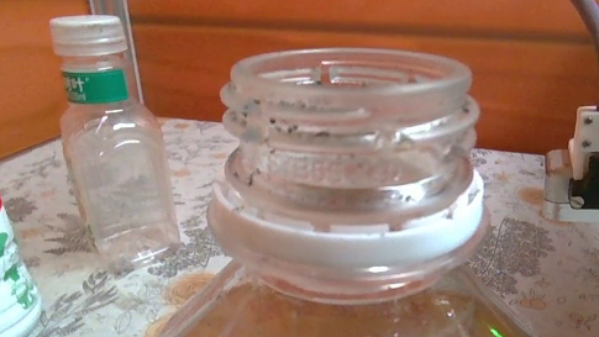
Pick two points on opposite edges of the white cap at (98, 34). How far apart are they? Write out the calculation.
True size ~ 4.0 cm
Edges: (51, 38), (124, 33)
Size in the image = sqrt((124 - 51)**2 + (38 - 33)**2) = 73 px
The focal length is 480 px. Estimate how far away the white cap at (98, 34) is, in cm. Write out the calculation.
Depth = focal length * true size / size in the image = 480 * 4.0 / 73 = 26.3 cm
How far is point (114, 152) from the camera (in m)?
0.303
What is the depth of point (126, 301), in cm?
30.9
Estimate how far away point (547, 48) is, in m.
0.549
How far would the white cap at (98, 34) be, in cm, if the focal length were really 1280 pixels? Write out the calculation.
Depth = focal length * true size / size in the image = 1280 * 4.0 / 73 = 70.1 cm
